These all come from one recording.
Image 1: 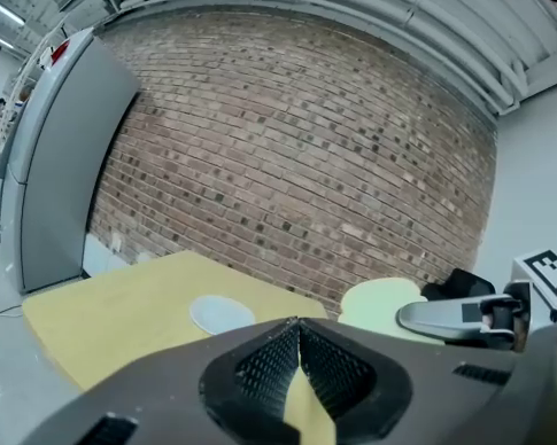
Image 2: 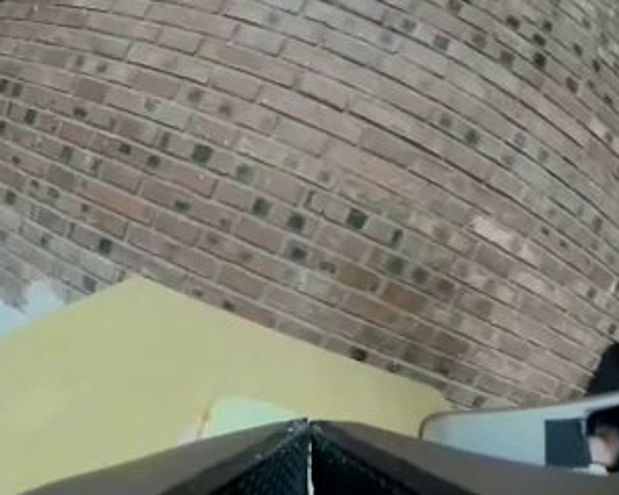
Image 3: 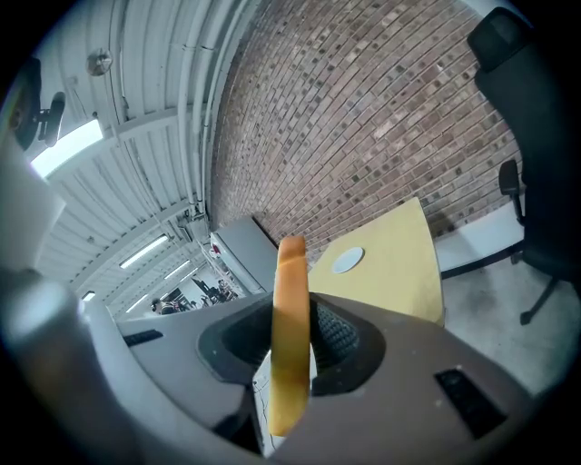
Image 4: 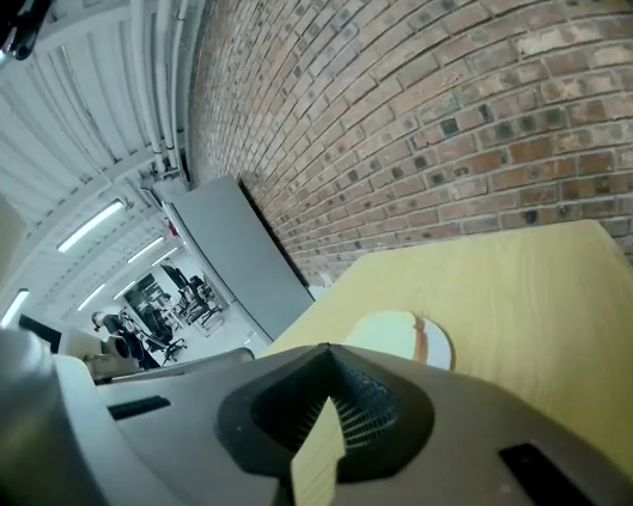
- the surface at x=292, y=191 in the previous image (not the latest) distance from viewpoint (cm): 126.0
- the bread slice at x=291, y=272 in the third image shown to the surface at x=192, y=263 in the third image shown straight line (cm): 674.0
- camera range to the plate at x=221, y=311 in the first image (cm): 39.6
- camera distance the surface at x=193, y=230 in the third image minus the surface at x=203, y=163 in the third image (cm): 192.9
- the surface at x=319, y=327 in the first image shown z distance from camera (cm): 8.8
